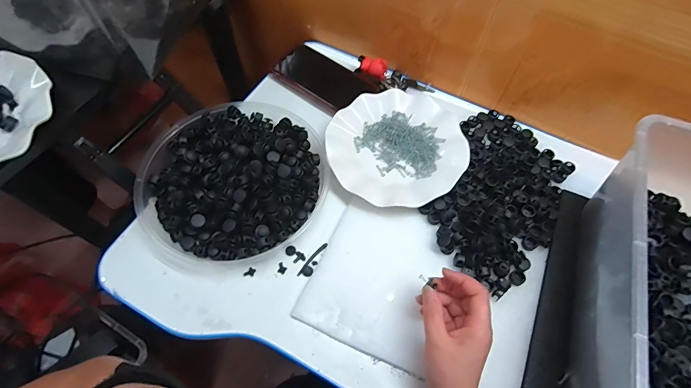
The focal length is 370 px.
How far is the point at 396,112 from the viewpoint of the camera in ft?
1.744

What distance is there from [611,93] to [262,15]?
0.576 m

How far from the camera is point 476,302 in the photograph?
348 mm

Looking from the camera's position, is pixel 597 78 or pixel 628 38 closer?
pixel 628 38

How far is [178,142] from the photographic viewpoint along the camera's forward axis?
0.483 metres

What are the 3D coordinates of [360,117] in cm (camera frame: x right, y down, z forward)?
(2.2, -11.1, 52.7)

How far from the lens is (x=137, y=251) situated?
1.499 feet

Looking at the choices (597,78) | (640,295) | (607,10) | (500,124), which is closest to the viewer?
(640,295)

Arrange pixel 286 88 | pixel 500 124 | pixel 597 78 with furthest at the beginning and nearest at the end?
pixel 286 88 > pixel 500 124 > pixel 597 78

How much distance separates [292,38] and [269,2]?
0.081 meters

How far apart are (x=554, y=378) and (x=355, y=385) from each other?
20.3 cm

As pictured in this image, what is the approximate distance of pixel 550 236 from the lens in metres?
0.453

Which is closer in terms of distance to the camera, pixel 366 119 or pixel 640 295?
pixel 640 295

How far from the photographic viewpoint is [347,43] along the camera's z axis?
24.58 inches

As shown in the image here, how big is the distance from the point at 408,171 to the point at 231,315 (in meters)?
0.284

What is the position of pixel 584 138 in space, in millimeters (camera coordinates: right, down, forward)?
(353, -82, 532)

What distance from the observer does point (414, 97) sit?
1.744ft

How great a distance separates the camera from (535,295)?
1.384 feet

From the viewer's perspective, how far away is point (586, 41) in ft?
1.380

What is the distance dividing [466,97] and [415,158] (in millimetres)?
160

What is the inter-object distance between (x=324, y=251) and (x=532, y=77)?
364mm

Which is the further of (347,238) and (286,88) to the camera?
(286,88)

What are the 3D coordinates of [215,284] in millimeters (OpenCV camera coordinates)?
(-152, 106, 434)
